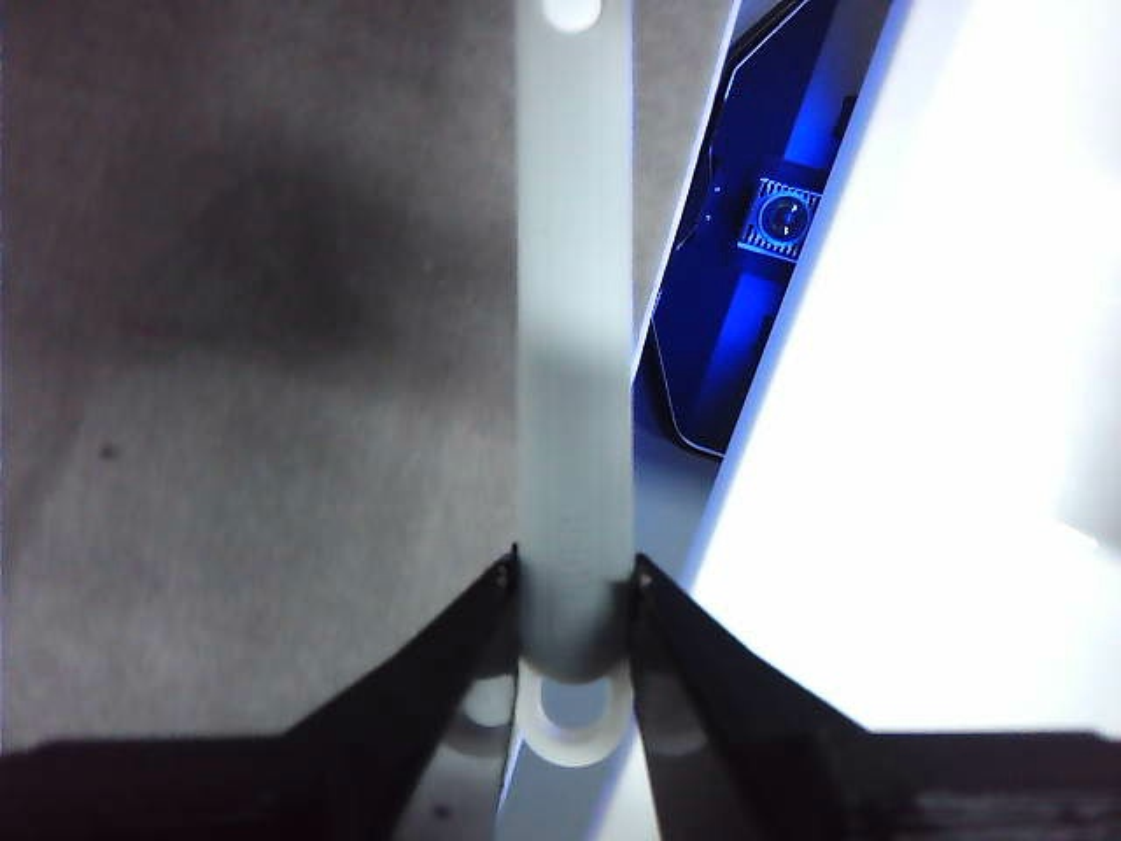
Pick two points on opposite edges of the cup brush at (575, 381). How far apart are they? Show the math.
Real size ≈ 1.7 cm
Edge pixels: (517, 381), (629, 381)
Size in the image = 629 − 517 = 112 px
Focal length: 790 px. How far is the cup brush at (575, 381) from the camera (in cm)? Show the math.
Distance from the camera = focal length × real size ÷ size in the image = 790 × 1.7 ÷ 112 = 12.0 cm
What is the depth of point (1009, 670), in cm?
26.0
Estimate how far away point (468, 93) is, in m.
0.229
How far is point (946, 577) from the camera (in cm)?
25.3
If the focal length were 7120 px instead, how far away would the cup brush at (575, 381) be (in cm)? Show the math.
Distance from the camera = focal length × real size ÷ size in the image = 7120 × 1.7 ÷ 112 = 108.1 cm
